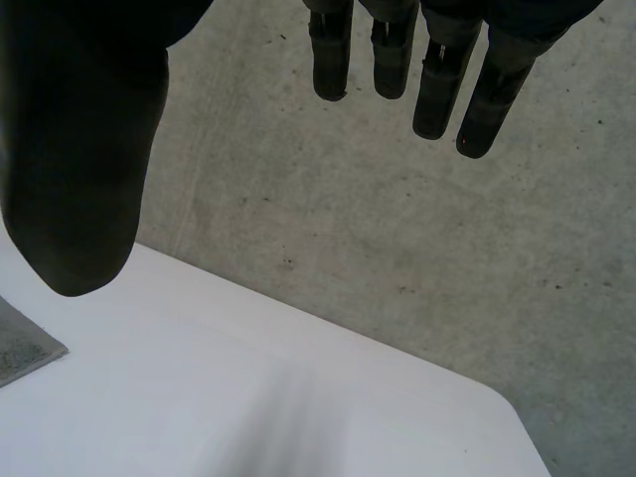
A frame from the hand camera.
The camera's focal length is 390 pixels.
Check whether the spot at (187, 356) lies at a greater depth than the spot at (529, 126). No
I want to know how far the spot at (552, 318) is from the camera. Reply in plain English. The scene depth at the spot at (552, 318) is 0.651 m.
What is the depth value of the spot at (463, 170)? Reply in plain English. Relative to the camera, the spot at (463, 170) sits at a depth of 0.622 m.
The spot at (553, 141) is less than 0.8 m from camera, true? Yes
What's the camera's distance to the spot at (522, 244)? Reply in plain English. The depth of the spot at (522, 244) is 0.633 m.
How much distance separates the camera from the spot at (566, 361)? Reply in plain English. The z-distance from the camera to the spot at (566, 361) is 0.662 m.
